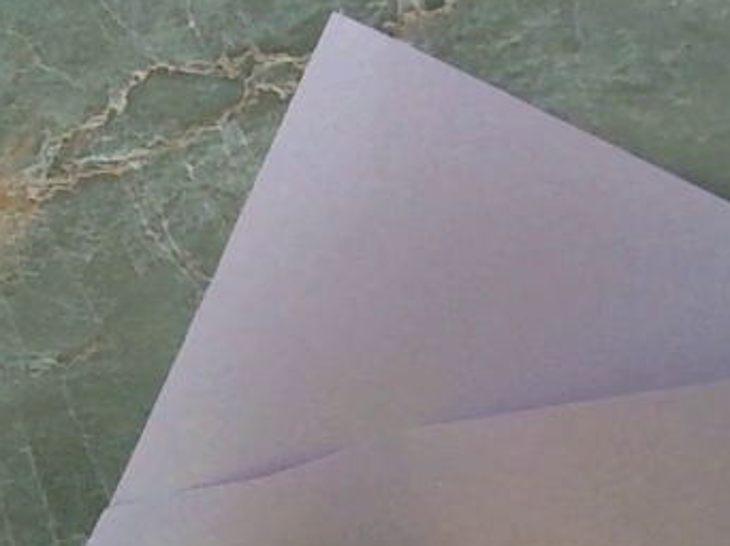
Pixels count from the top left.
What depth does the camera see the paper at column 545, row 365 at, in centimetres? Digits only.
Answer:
8.7
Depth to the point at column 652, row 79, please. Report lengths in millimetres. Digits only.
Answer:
83
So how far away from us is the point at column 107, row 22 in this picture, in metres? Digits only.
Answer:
0.107
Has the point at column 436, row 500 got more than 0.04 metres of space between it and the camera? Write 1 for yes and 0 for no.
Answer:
1
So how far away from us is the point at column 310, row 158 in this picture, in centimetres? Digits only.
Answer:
9.7
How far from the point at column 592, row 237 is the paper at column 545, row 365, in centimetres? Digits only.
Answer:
1.4
